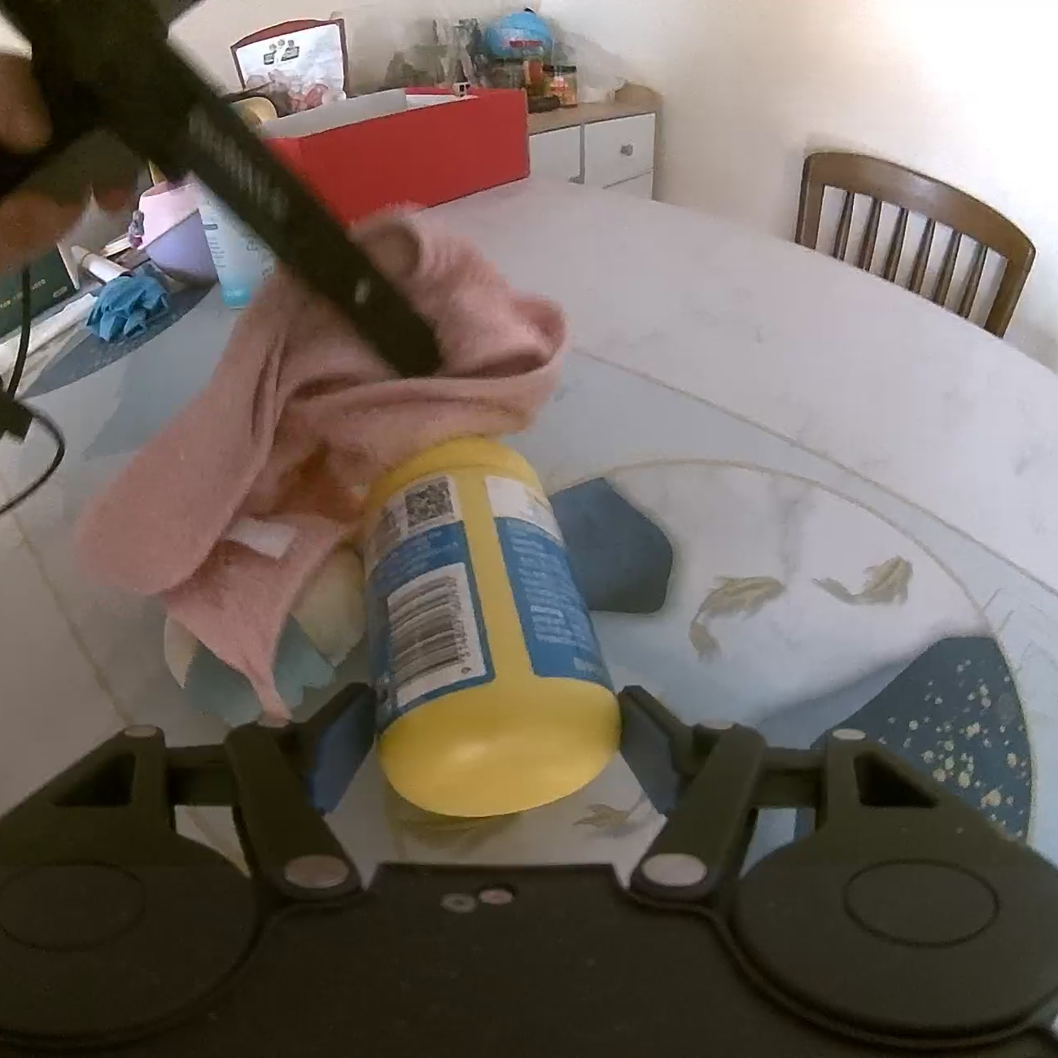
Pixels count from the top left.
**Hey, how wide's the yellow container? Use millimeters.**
Somewhere near 52 mm.

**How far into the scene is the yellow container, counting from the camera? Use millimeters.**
I'd estimate 129 mm.

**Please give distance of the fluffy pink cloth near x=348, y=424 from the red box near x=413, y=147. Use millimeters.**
Straight line: 449 mm.

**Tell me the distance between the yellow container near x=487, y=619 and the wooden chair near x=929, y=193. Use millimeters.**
Roughly 1134 mm.

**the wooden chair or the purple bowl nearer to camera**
The purple bowl is nearer the lens.

